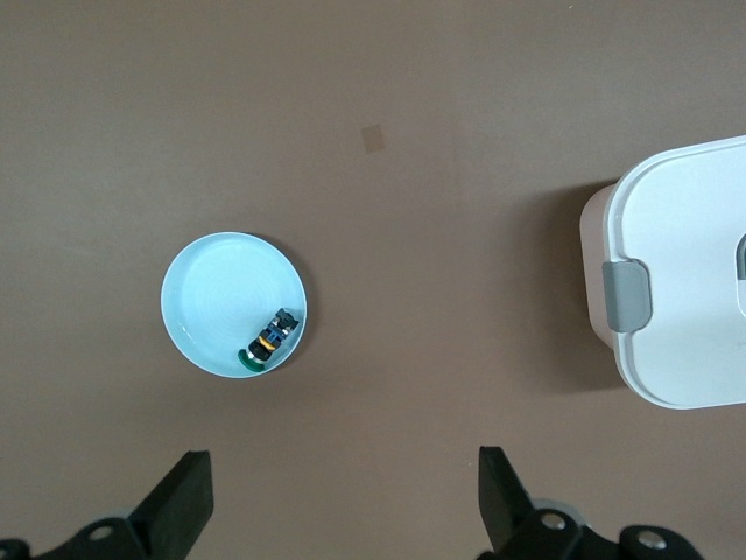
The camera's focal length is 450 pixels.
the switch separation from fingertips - 0.40 m
